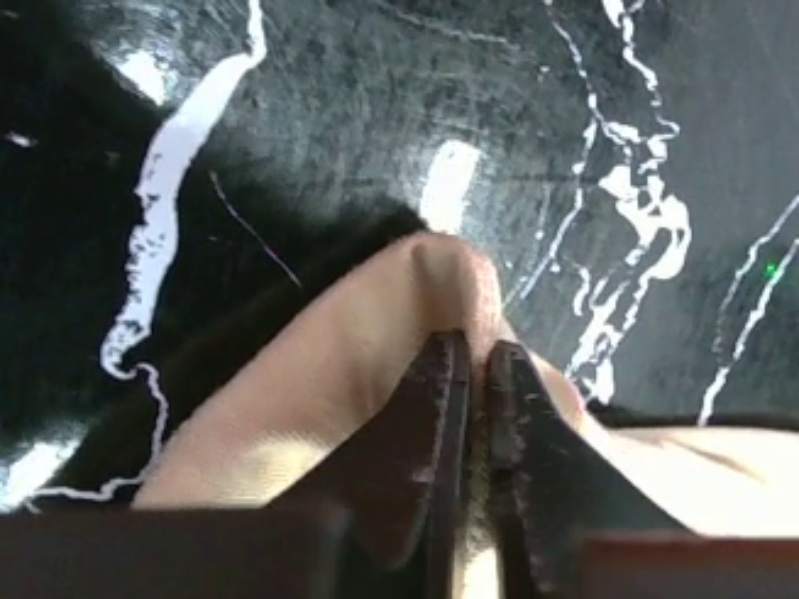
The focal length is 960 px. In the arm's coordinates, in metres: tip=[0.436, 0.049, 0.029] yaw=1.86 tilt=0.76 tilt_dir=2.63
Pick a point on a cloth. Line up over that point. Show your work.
Cloth: pixel (331, 370)
Going straight down, the gripper lands at: (429, 328)
Gap right in the image ≈ -0.022 m
Gap up in the image ≈ 0.002 m
Image right, in the arm's axes = (cos(yaw), sin(yaw)) = (cos(1.86), sin(1.86)) = (-0.285, 0.958)
Image up, in the arm's axes = (-sin(yaw), cos(yaw)) = (-0.958, -0.285)
Move = gap right × image right + gap up × image up = -0.022 × (-0.285, 0.958) + 0.002 × (-0.958, -0.285) = (0.004, -0.022) m
Goal = tip + move = (0.436, 0.049) + (0.004, -0.022) = (0.440, 0.027) m
Length of the move = √(0.004² + (-0.022)²) = 0.022 m
Lined up to begin with (within 0.02 m)? 0.022 ≥ 0.02, so no
